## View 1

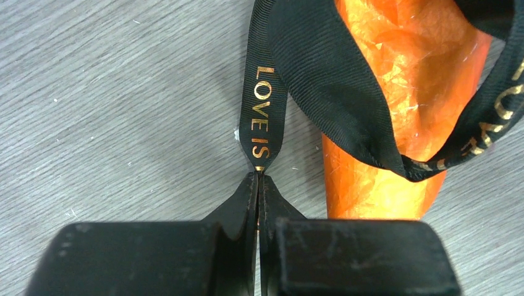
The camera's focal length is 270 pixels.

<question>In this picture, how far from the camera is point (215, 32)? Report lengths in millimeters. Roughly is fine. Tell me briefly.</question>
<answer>Around 138 mm.</answer>
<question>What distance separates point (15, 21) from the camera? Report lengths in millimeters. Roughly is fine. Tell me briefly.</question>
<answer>Close to 131 mm.</answer>
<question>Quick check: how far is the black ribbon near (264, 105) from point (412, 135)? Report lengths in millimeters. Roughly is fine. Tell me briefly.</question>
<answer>About 69 mm apart.</answer>
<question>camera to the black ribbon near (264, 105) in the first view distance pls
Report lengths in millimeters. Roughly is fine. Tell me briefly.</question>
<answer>139 mm, roughly.</answer>
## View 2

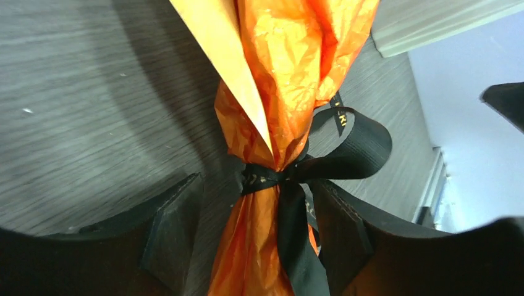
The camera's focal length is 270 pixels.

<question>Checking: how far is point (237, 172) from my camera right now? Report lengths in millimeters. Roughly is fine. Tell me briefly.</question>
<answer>186 mm, roughly.</answer>
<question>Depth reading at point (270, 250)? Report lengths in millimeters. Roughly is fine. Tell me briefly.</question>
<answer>Depth: 129 mm.</answer>
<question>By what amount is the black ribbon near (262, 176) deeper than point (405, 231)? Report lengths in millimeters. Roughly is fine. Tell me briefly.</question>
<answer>69 mm behind.</answer>
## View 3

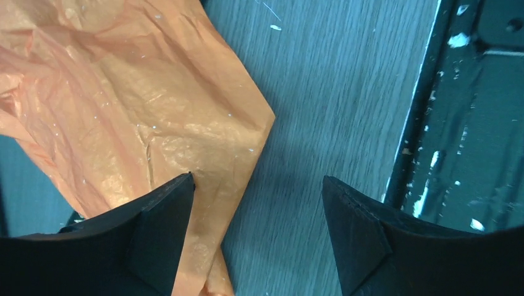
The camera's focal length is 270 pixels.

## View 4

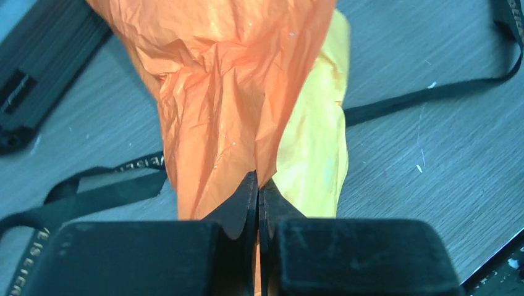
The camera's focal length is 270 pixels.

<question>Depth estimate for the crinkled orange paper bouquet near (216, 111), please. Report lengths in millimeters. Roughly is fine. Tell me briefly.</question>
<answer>About 195 mm.</answer>
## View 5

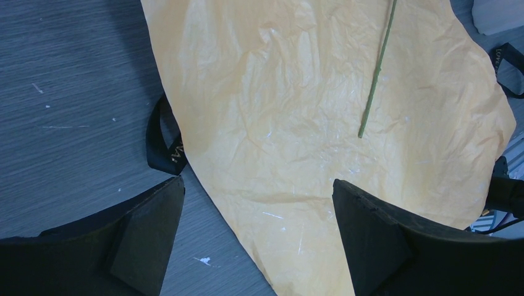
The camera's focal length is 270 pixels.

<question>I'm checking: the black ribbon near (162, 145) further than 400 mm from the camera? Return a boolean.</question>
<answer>false</answer>
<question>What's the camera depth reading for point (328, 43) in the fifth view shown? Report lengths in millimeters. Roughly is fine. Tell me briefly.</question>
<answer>363 mm from the camera.</answer>
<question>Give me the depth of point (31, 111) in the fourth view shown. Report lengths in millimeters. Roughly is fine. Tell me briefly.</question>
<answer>291 mm from the camera.</answer>
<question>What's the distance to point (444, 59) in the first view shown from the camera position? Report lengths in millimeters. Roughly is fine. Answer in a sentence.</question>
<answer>The depth is 100 mm.</answer>
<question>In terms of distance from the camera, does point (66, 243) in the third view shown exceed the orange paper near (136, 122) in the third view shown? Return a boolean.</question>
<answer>false</answer>
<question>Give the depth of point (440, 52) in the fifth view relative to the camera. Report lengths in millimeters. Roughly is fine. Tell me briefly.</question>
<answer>Maybe 457 mm.</answer>
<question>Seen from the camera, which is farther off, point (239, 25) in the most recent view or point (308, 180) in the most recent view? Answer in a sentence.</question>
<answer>I think point (308, 180) in the most recent view.</answer>
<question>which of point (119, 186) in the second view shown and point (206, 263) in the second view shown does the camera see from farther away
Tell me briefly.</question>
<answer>Farther: point (206, 263) in the second view shown</answer>
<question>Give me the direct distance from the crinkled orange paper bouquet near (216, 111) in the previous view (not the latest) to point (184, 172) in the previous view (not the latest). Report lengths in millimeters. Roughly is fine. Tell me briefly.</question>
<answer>Around 50 mm, point to point.</answer>
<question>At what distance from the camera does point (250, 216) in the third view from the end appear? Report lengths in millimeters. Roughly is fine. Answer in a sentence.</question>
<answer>Point (250, 216) in the third view from the end sits about 201 mm away.</answer>
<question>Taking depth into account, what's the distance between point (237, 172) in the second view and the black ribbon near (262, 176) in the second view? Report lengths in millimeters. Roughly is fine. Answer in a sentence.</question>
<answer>They're about 51 mm apart.</answer>
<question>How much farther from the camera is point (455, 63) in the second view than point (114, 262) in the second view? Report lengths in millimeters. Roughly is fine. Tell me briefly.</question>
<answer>Something like 444 mm.</answer>
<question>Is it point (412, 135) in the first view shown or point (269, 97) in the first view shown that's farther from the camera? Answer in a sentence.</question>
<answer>The farther one is point (269, 97) in the first view shown.</answer>
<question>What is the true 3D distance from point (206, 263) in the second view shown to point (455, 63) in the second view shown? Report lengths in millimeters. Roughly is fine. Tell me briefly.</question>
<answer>About 580 mm.</answer>
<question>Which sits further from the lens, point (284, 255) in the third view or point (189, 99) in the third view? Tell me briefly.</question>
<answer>Farther: point (284, 255) in the third view</answer>
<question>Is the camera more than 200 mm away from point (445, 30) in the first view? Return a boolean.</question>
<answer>false</answer>
